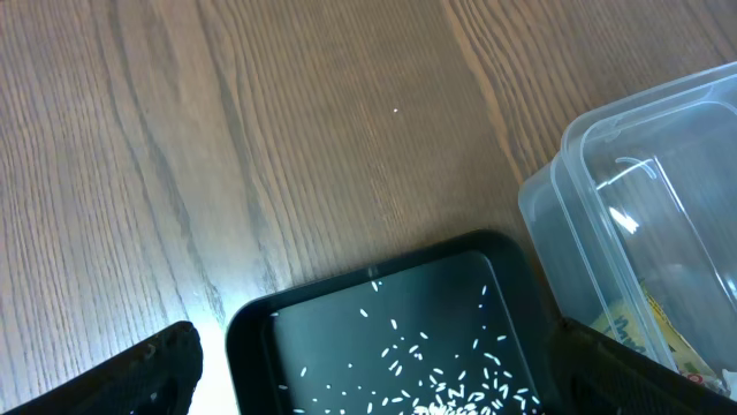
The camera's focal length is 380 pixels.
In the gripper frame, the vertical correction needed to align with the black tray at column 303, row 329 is 12 centimeters down.
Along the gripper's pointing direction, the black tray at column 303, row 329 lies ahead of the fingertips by 12 centimeters.
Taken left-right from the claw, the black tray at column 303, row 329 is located 5 centimeters to the left.
